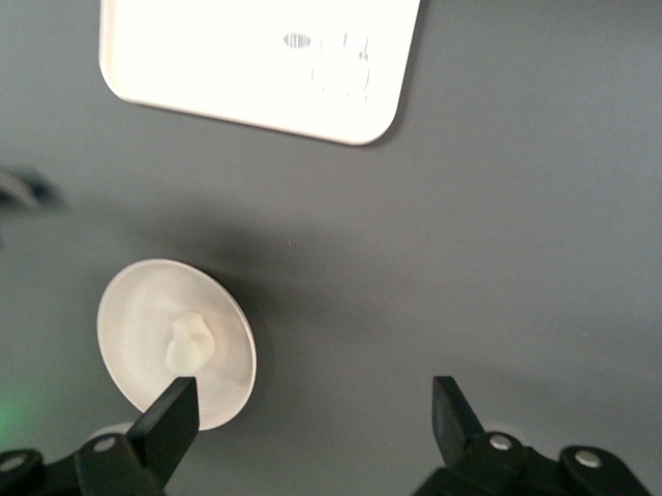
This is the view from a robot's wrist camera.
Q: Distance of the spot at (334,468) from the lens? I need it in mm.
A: 444 millimeters
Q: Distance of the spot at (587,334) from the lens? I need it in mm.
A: 350 millimeters
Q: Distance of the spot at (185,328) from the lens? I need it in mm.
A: 449 millimeters
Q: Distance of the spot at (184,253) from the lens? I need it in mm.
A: 438 millimeters
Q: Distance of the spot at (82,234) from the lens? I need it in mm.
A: 468 millimeters
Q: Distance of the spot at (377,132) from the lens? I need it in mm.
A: 357 millimeters
